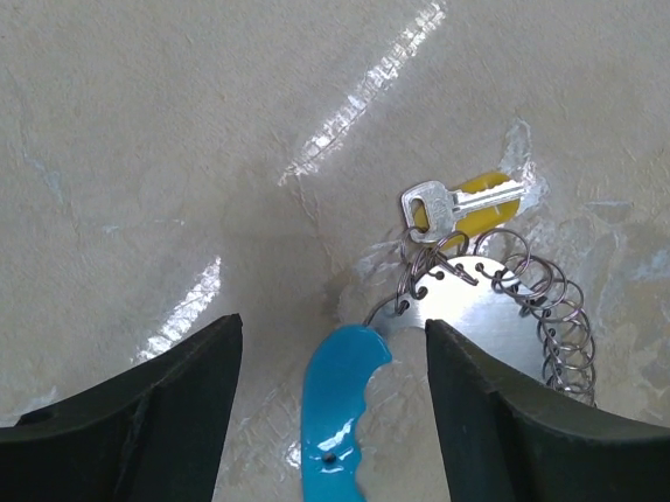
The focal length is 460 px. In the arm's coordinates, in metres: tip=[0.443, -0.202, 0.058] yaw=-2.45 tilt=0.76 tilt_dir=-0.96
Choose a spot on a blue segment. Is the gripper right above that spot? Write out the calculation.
Blue segment: pixel (343, 363)
Going straight down, the gripper lands at: (328, 300)
Error right in the image ≈ 0.007 m
Error up in the image ≈ -0.026 m
Image right, in the arm's axes = (cos(yaw), sin(yaw)) = (cos(-2.45), sin(-2.45)) = (-0.770, -0.638)
Image up, in the arm's axes = (-sin(yaw), cos(yaw)) = (0.638, -0.770)
Move = error right * image right + error up * image up = 0.007 * (-0.770, -0.638) + (-0.026) * (0.638, -0.770) = (-0.022, 0.016) m
Goal = tip + move = (0.443, -0.202) + (-0.022, 0.016) = (0.421, -0.186) m
Distance to move = sqrt((-0.022)^2 + 0.016^2) = 0.027 m
Lined up (within 0.02 m)? 0.027 >= 0.02, so no
